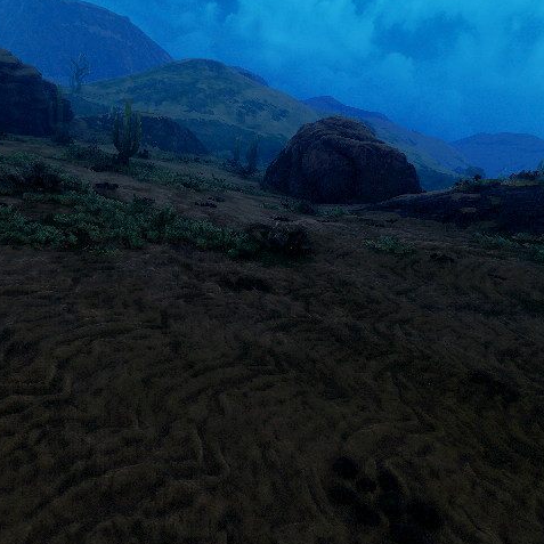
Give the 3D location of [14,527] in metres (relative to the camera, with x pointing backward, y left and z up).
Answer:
(-1.71, 1.31, -1.30)

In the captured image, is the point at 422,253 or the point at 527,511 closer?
the point at 527,511

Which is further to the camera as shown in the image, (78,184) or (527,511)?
(78,184)

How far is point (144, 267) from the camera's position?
225 inches

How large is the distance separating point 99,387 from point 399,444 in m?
2.48

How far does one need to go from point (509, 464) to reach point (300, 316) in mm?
2720

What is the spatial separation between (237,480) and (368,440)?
115cm

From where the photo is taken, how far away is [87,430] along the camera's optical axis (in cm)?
241

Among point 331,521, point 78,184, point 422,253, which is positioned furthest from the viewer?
point 78,184

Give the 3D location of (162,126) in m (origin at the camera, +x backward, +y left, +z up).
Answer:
(-38.40, 11.21, 14.74)

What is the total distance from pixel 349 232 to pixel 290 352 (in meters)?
7.17

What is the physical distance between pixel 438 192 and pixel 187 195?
9.47 m

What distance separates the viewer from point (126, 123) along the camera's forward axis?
55.5ft

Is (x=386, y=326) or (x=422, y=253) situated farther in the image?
(x=422, y=253)

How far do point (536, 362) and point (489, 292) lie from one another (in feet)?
7.26

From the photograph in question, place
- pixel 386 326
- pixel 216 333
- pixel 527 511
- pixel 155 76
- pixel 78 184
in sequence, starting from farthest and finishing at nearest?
pixel 155 76 → pixel 78 184 → pixel 386 326 → pixel 216 333 → pixel 527 511

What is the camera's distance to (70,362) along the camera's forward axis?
10.1ft

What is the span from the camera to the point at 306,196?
797 inches

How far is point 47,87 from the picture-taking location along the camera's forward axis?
29943mm

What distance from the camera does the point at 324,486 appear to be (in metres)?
2.36

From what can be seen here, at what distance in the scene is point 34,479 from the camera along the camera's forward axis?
6.50 ft

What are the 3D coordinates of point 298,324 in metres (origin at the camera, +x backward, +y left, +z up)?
(-4.68, -0.34, -0.69)

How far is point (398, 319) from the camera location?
537cm
